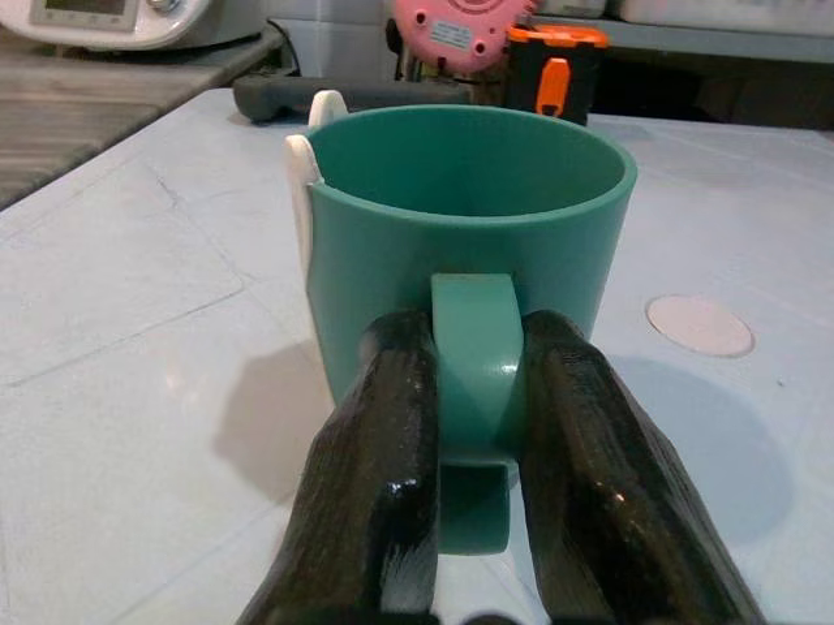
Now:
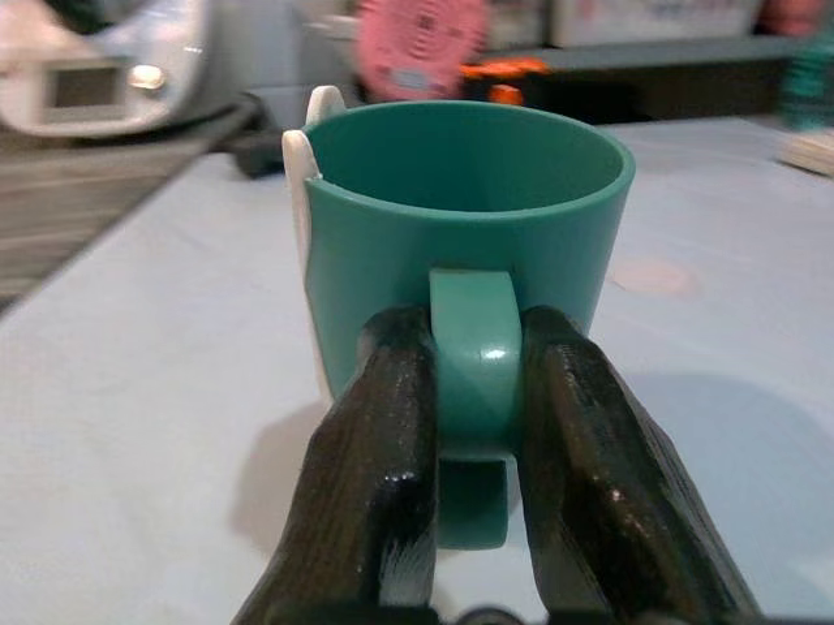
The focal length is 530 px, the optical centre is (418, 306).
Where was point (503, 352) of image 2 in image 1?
moved
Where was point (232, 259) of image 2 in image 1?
[213, 221]
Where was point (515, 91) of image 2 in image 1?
[563, 63]
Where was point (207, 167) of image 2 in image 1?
[214, 103]
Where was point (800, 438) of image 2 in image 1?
out of view
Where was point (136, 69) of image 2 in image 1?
out of view
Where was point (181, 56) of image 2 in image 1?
out of view
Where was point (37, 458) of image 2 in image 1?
out of view
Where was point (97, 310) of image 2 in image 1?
[42, 265]
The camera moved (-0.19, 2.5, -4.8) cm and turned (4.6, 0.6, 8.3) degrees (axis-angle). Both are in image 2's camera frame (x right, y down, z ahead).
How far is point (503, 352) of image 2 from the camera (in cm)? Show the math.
In image 1: it moved, so can't triangulate
Estimated depth ≈ 8.1 cm
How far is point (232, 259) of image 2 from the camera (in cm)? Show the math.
In image 1: (213, 221)
Lens distortion: small
With the camera's turn undone = (213, 221) rotated by (-4.6, -0.6, -8.3) degrees = (201, 294)
Parallax in y = 294 - 259 = 35 px
Pixels from centre = 294 - 306 = -12 px
Depth = (focal length × move down - pixels from centre × move ahead) / parallax = (530 × 2.5 - (-12) × (-4.8)) / 35 = (1325 - 57.6) / 35 = 1267.4 / 35 = 36.2 cm
